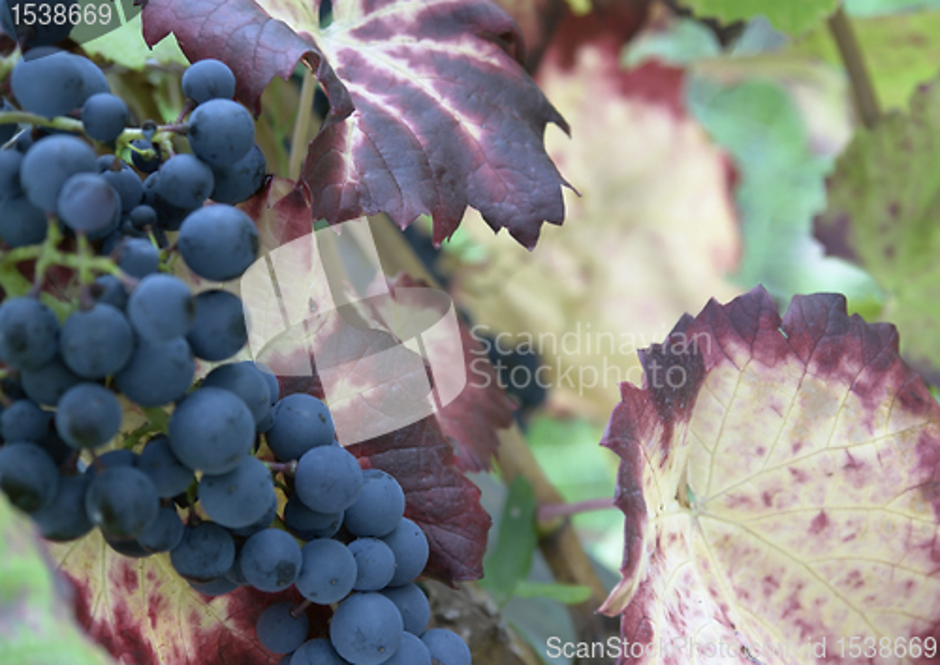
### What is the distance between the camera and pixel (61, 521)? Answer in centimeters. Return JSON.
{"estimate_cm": 17.4}

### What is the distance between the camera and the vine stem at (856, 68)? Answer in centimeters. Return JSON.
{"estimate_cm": 36.3}

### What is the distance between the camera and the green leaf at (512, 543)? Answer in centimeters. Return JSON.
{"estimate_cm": 29.1}

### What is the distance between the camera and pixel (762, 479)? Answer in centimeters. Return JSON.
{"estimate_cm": 23.6}

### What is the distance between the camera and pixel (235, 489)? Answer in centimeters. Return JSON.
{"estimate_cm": 17.7}

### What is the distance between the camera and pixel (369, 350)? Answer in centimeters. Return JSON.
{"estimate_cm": 21.2}

